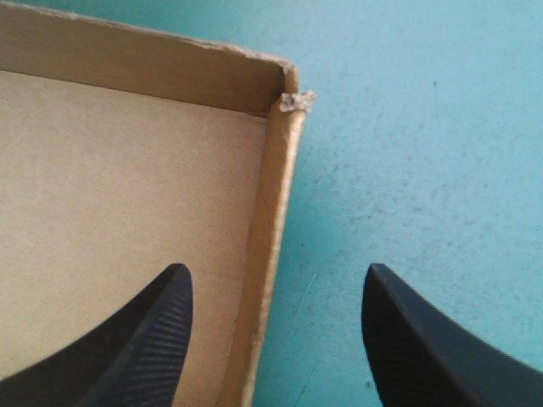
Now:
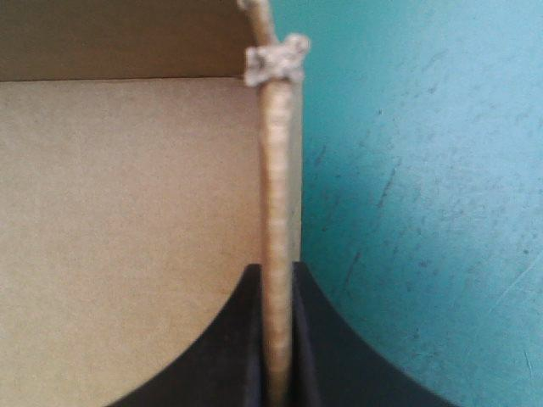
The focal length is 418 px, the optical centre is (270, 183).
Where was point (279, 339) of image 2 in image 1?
moved
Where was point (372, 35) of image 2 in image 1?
out of view
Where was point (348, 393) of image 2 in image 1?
on the gripper
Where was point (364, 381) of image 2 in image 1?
on the gripper
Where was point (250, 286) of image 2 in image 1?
on the gripper
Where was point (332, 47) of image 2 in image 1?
out of view
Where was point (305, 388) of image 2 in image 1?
on the gripper
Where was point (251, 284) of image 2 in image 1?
on the gripper
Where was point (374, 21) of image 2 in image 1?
out of view
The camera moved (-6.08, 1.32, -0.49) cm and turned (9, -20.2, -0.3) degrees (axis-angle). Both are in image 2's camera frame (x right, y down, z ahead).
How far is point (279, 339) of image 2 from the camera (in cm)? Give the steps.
Match in image 1: it moved, so can't triangulate
Estimated depth ≈ 8.6 cm
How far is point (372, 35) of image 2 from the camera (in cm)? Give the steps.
Match in image 1: out of view, so can't triangulate
Estimated depth ≈ 27.1 cm
